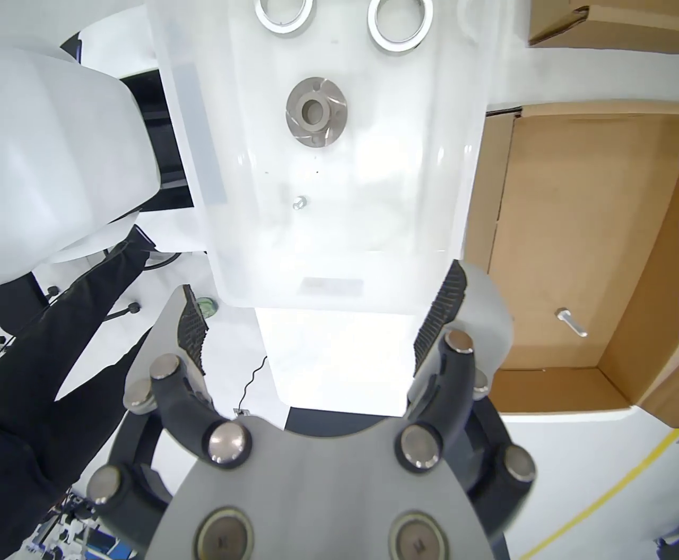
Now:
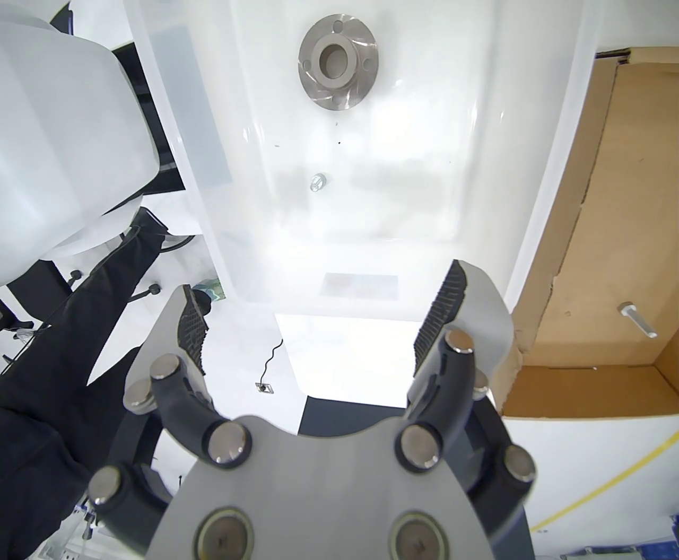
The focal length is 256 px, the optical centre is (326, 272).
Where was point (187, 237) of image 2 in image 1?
[173, 254]
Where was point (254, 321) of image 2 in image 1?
[234, 342]
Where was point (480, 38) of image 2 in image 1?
[423, 98]
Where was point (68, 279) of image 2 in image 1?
[46, 293]
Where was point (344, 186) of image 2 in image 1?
[320, 206]
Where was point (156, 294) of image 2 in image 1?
[136, 312]
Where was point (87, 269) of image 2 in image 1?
[65, 284]
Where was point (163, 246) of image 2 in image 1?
[147, 264]
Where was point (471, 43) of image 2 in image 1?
[416, 102]
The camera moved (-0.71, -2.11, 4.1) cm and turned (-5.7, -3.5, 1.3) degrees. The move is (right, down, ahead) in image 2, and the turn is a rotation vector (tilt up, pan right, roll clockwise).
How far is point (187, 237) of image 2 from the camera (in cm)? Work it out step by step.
Same point in image 1: (173, 254)
Lens distortion: small
With the camera's turn undone = (173, 254) rotated by (5.7, 3.5, -1.3) degrees = (191, 232)
Shift in y = 232 − 237 = -5 px, too small to triangulate
Depth by eye ≈ 113.8 cm
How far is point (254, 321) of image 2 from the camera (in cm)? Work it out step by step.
Same point in image 1: (234, 342)
Lens distortion: small
With the camera's turn undone = (234, 342) rotated by (5.7, 3.5, -1.3) degrees = (254, 316)
Shift in y = 316 − 321 = -5 px, too small to triangulate
Depth by eye ≈ 145.8 cm
